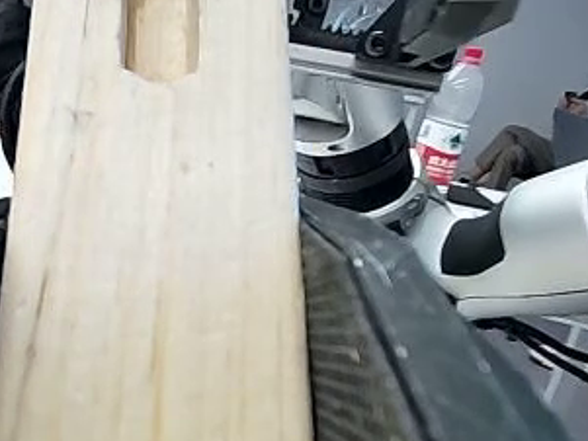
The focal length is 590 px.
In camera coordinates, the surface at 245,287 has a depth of 7.7 cm.
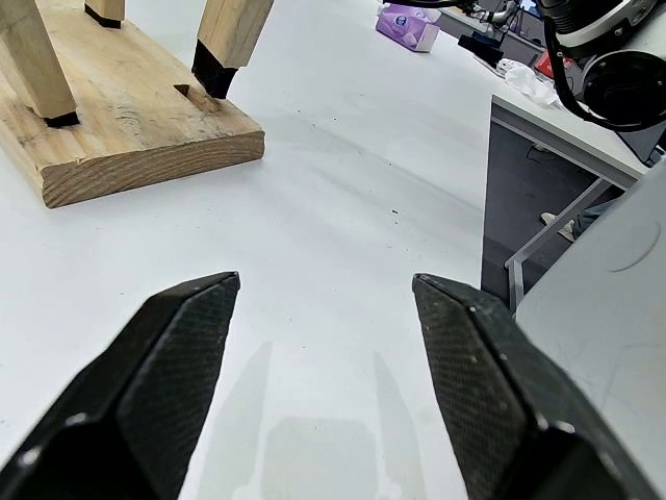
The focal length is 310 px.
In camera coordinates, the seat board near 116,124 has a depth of 17.8 cm.
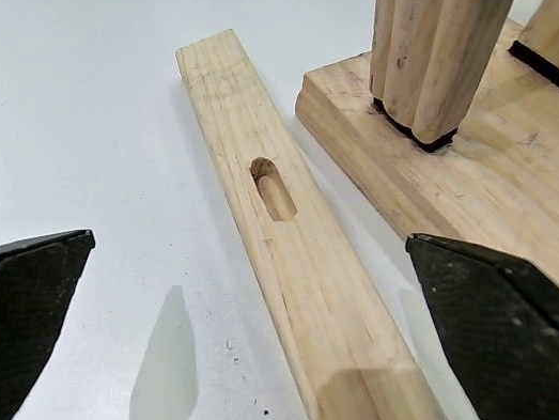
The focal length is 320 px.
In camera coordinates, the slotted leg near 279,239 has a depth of 11.7 cm.
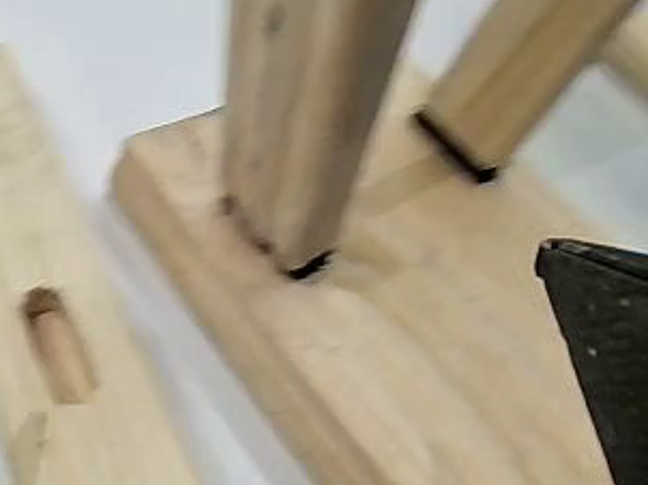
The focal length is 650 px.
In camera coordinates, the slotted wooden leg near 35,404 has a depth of 13.9 cm.
